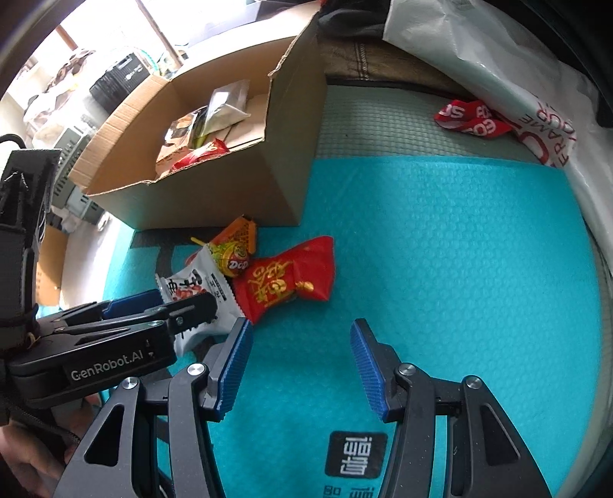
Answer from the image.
### Which is nearer to the camera, would you say: the surface at 443,303 or the surface at 212,126? Use a full sentence.
Between the surface at 443,303 and the surface at 212,126, the lens is nearest to the surface at 443,303.

### Am I right that the surface at 271,253 is closer to the camera than the surface at 331,283, or not?
no

### The surface at 490,211 is how far from the camera? I need it in millimeters. Use a full sentence.
From where the picture was taken, the surface at 490,211 is about 147 mm away.

### Depth check: is the surface at 441,127 in front of the surface at 435,353 from the camera's point of view?
no

### Say how far the surface at 271,253 is from the surface at 490,211. I need it in millimeters. Use a full sentence.
The surface at 271,253 and the surface at 490,211 sit about 188 mm from each other.

### How far is it from the surface at 443,303 over to the surface at 212,126? I need it in millimeters. Use a full sentence.
The distance separating the surface at 443,303 and the surface at 212,126 is roughly 317 mm.

